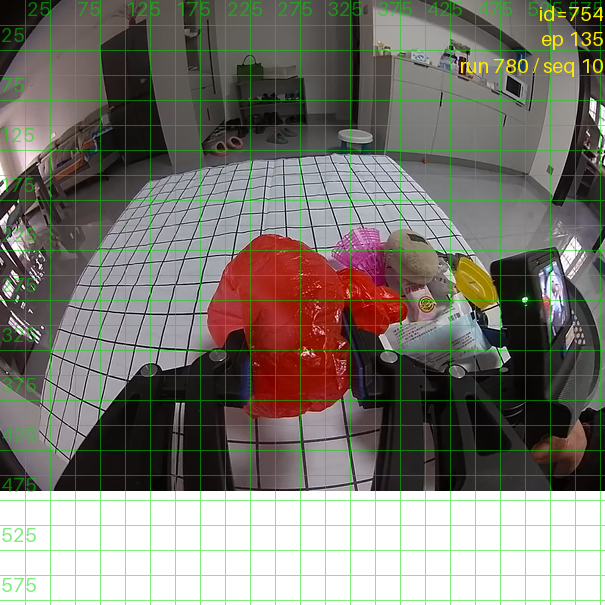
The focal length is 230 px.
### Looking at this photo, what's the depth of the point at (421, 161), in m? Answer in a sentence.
The point at (421, 161) has a depth from the camera of 1.639 m.

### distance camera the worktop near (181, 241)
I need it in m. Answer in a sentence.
In camera coordinates, the worktop near (181, 241) has a depth of 0.342 m.

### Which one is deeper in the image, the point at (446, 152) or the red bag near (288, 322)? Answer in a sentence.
Of the red bag near (288, 322) and the point at (446, 152), the one farther from the camera is the point at (446, 152).

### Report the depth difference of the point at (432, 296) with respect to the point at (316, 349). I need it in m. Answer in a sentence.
The depth of the point at (432, 296) exceeds that of the point at (316, 349) by 0.167 m.

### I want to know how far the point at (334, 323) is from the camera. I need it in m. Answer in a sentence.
Measured from the camera, the point at (334, 323) is 0.090 m away.

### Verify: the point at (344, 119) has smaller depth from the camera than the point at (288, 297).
no

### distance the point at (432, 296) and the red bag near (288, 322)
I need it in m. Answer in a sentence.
From the point at (432, 296) to the red bag near (288, 322) it is 0.231 m.

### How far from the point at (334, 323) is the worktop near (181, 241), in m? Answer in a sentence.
The worktop near (181, 241) and the point at (334, 323) are 0.328 m apart.

